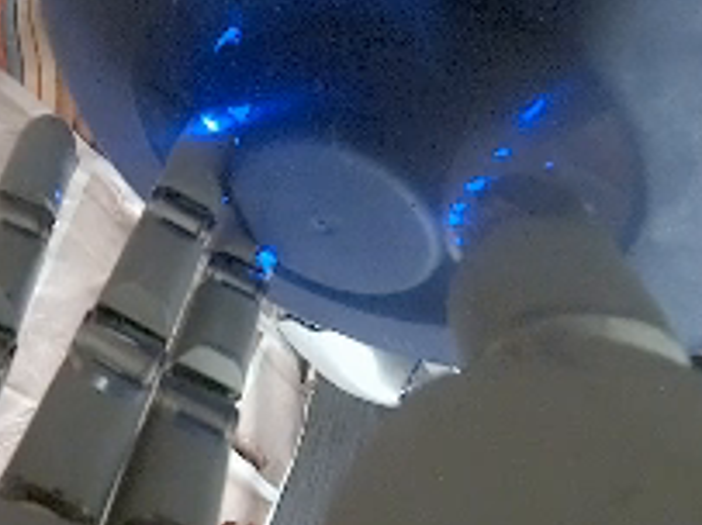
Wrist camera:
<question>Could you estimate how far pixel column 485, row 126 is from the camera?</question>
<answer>around 12.3 cm</answer>
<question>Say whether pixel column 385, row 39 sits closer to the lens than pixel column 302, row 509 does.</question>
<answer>yes</answer>
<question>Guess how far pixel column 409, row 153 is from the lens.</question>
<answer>around 12.4 cm</answer>
